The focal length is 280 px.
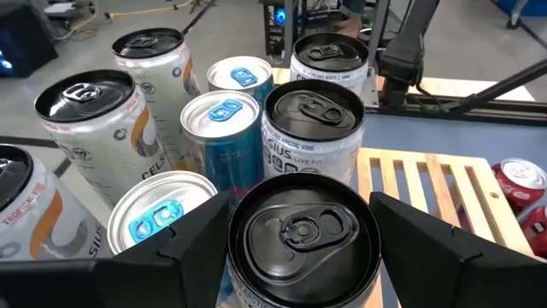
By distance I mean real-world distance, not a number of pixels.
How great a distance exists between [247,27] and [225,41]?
1.279ft

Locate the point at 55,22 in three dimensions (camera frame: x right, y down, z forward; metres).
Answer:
(-2.312, -1.407, 2.873)

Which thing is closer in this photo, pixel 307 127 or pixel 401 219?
pixel 401 219

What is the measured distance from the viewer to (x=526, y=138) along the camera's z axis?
0.589m

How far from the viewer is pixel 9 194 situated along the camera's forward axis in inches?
4.40

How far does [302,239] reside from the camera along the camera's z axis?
94 mm

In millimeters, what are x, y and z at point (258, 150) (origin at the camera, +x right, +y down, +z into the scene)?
(-12, -5, 191)

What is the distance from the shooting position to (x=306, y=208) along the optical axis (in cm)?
10.2

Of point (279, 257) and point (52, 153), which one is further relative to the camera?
point (52, 153)

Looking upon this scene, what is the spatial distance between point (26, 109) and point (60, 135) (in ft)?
8.404

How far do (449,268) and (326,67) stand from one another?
0.497ft

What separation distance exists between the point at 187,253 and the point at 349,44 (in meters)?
0.193

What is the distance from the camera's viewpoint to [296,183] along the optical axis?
10.8cm

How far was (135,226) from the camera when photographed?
0.416ft

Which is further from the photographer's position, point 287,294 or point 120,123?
point 120,123

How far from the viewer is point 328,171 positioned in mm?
152

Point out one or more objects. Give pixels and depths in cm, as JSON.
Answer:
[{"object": "black-topped white can", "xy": [304, 231], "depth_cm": 9.5}, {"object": "matching can", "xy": [315, 128], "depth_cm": 14.5}]

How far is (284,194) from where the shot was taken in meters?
0.106
